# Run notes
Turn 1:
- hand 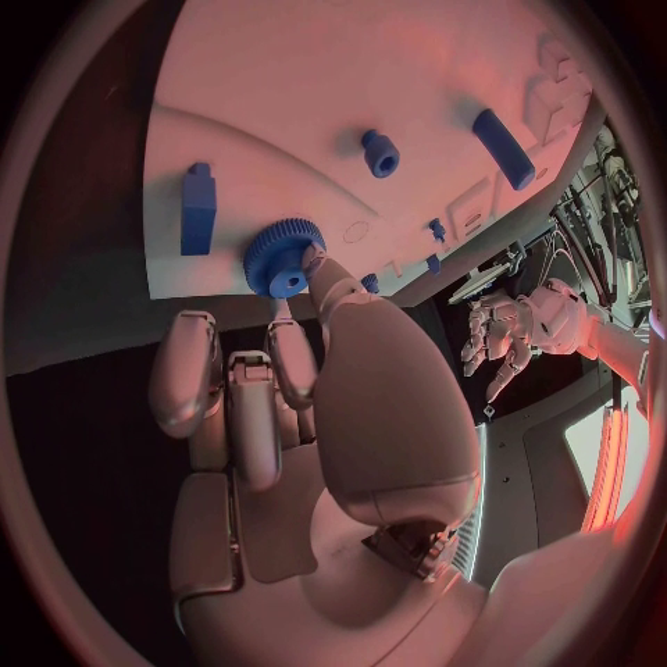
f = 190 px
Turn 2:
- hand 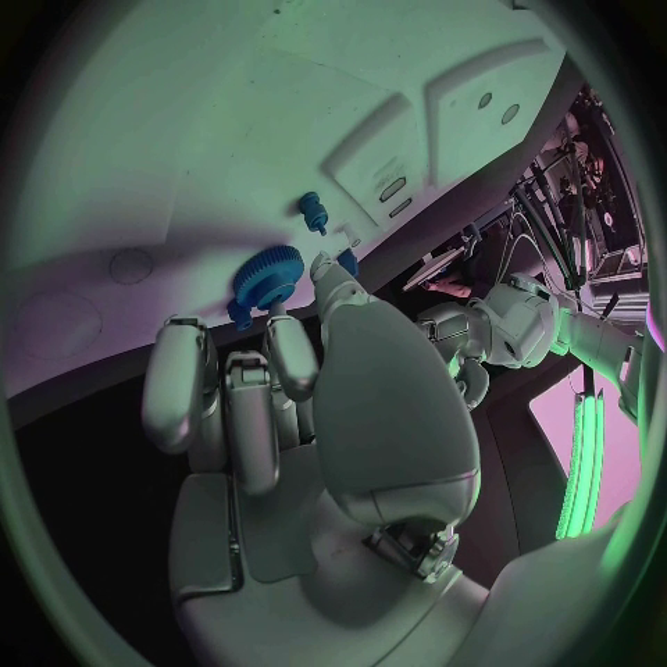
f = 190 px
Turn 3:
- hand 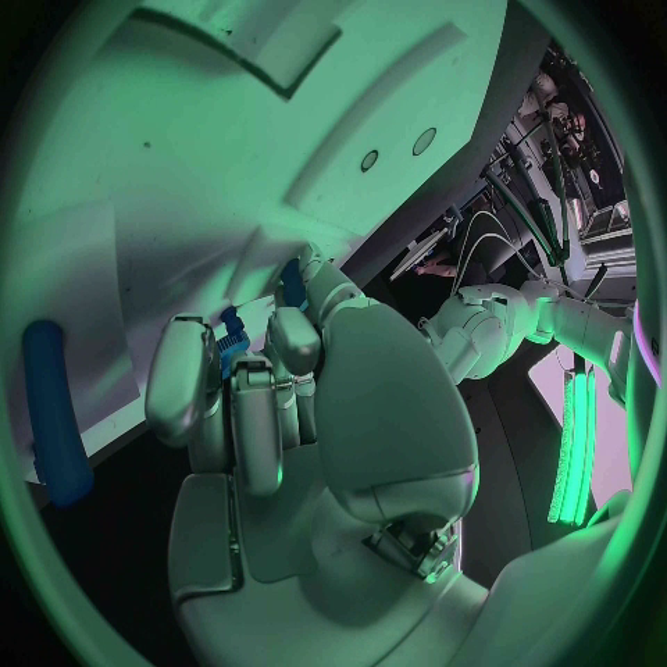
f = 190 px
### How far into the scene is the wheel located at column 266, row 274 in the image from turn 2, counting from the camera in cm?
12.8

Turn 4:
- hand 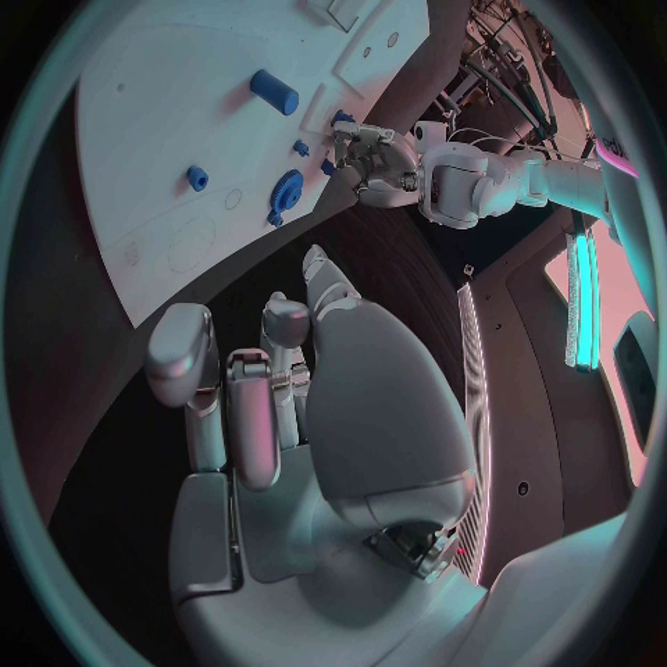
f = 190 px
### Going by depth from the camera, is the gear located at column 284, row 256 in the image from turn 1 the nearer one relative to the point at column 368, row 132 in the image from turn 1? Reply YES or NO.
NO.

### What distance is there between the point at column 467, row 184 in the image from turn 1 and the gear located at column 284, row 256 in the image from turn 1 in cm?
17.5

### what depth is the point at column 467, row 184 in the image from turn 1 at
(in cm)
12.6

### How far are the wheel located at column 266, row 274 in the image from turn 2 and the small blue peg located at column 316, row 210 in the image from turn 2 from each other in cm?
5.3

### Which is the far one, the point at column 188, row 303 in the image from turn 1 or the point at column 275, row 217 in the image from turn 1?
point at column 188, row 303 in the image from turn 1

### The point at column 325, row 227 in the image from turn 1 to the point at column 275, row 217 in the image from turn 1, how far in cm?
4.0

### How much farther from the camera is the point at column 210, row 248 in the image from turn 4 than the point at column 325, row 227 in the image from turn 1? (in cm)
7.3

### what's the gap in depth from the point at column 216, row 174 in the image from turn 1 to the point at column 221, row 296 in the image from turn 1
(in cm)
8.6

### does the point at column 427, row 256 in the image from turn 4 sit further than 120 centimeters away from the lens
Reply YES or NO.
YES.

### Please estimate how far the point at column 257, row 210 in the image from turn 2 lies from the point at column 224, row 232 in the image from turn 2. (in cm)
2.0

